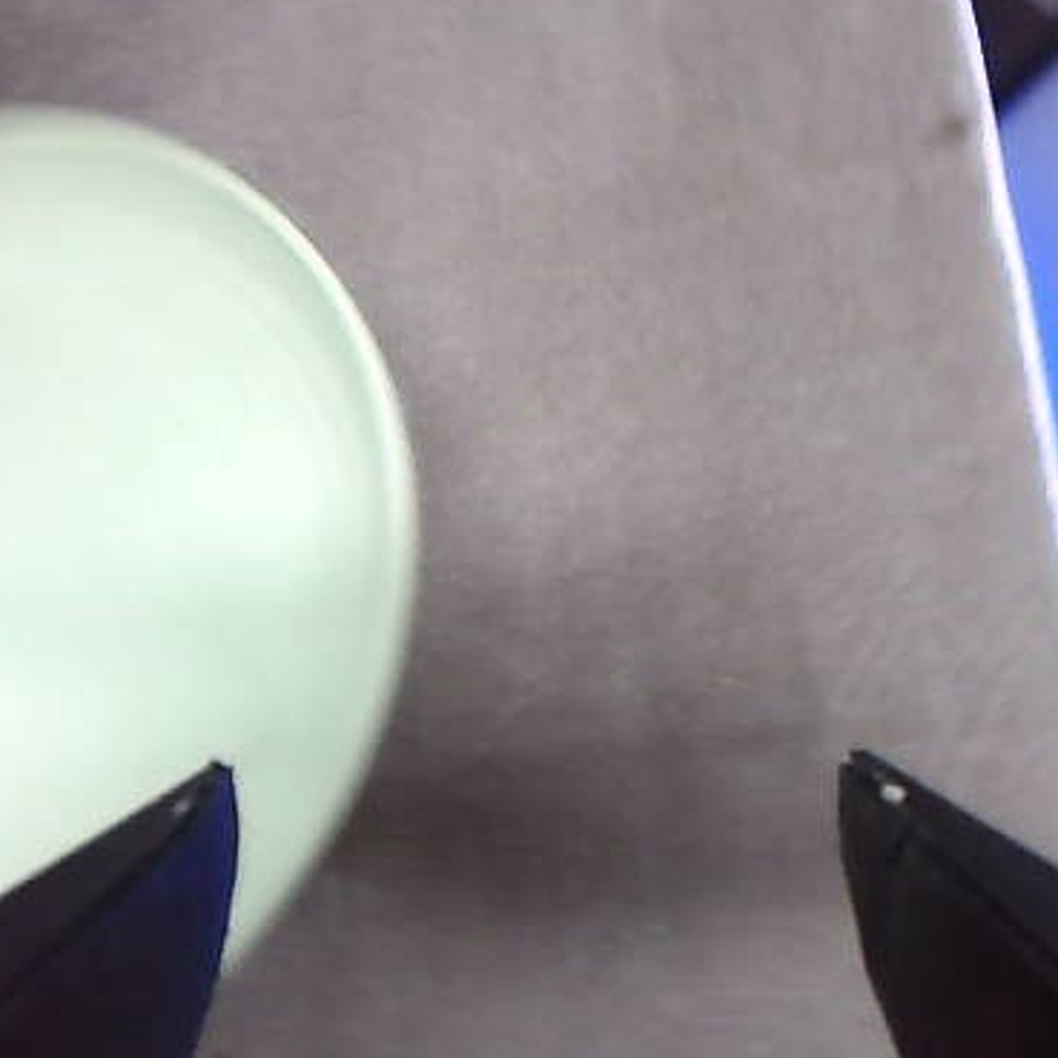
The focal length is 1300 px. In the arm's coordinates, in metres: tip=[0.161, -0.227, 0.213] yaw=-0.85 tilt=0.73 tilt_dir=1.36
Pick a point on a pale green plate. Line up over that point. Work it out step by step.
Pale green plate: at (12, 529)
Where the gripper would land: (946, 804)
Offset right in the image: about -0.163 m
Offset up in the image: about 0.060 m
Image right, in the arm's axes = (cos(yaw), sin(yaw)) = (cos(-0.85), sin(-0.85)) = (0.660, -0.751)
Image up, in the arm's axes = (-sin(yaw), cos(yaw)) = (0.751, 0.660)
Move = offset right * image right + offset up * image up = -0.163 * (0.660, -0.751) + 0.060 * (0.751, 0.660) = (-0.063, 0.162) m
New position = tip + move = (0.161, -0.227) + (-0.063, 0.162) = (0.098, -0.065) m
Distance to move = sqrt((-0.063)^2 + 0.162^2) = 0.174 m
Lined up before moving (within 0.02 m)? 0.174 >= 0.02, so no
